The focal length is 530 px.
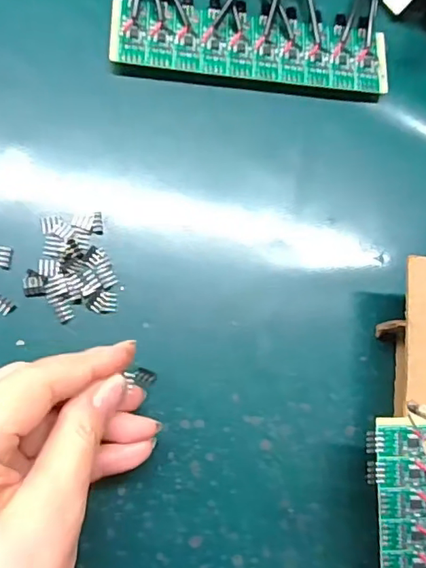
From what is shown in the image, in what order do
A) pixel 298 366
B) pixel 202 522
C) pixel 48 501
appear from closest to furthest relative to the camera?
pixel 48 501 → pixel 202 522 → pixel 298 366

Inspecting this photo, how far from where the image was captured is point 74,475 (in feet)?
0.60

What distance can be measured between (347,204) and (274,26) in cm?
9.8

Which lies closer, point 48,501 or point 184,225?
point 48,501

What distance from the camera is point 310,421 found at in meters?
0.26

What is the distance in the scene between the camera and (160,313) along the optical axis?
258 mm

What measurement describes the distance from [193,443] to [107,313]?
76mm

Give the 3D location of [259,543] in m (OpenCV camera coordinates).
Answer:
(0.023, 0.126, 0.240)

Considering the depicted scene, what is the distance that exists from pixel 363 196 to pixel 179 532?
0.20 metres

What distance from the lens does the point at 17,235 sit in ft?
0.84

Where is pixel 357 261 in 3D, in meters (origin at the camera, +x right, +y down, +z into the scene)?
(0.075, -0.010, 0.278)

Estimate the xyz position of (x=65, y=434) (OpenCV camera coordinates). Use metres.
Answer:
(-0.055, 0.057, 0.191)

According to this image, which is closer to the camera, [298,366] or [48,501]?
[48,501]

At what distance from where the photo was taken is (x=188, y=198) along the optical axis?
0.27 metres

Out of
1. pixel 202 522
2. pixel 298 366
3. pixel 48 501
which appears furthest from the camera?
pixel 298 366

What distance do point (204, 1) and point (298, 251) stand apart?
137 mm

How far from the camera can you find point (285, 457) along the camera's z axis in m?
0.25

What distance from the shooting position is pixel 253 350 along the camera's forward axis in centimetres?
26.2

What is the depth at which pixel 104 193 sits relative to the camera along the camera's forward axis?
0.27m

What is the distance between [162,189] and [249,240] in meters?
0.05

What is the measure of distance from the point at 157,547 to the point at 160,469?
3.7 cm

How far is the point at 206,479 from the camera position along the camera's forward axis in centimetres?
24.3
